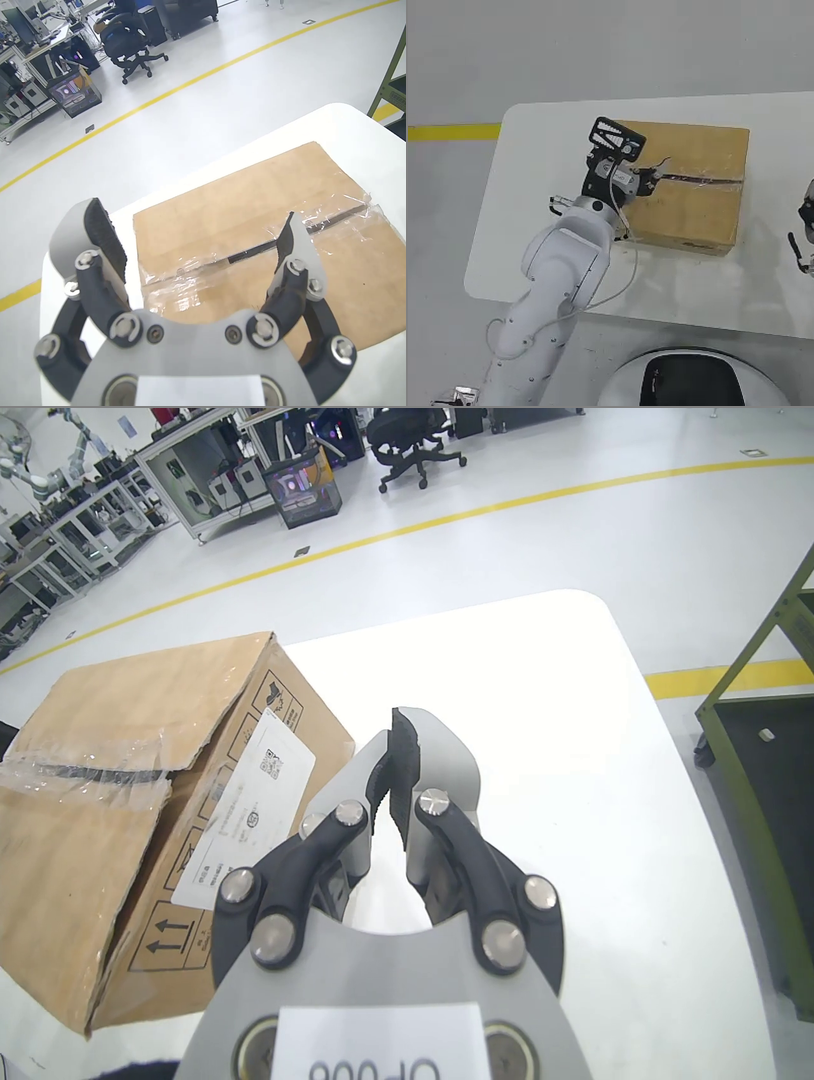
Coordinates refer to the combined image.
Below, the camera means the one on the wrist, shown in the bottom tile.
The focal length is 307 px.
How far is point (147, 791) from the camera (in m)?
0.169
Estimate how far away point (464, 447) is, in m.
2.433
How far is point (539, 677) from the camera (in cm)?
32.9
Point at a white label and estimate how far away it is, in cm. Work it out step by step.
Position in the image: (235, 817)
Edge pixels: (207, 909), (294, 734)
Size in pixels = √((294 - 207)² + (909 - 734)²) = 195 px
Actual size ≈ 13.1 cm
Distance = focal length × actual size / size in pixels = 307 × 13.1 / 195 = 20.6 cm
